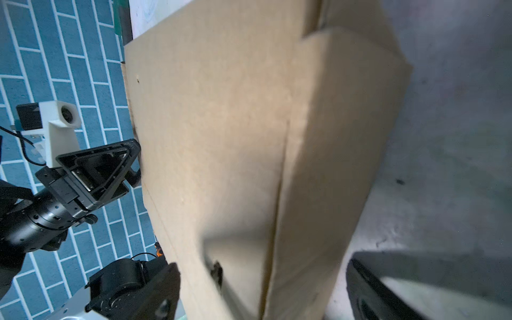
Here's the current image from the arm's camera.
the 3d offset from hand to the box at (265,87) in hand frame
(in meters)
0.001 m right, 0.084 m up and 0.012 m back in the gripper frame.
